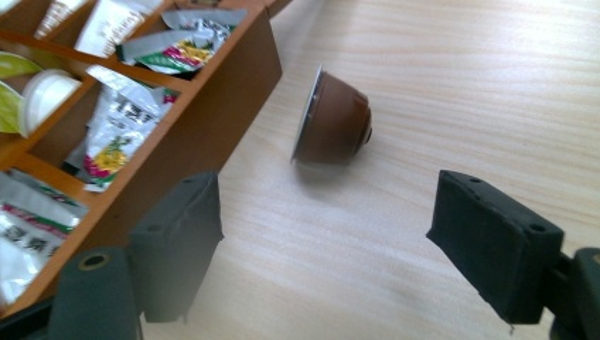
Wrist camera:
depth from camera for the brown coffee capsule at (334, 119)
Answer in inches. 5.7
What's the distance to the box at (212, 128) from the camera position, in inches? 6.5
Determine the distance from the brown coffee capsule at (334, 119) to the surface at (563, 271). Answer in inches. 3.9
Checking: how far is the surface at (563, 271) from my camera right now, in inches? 2.5
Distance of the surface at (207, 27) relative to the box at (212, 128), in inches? 2.5
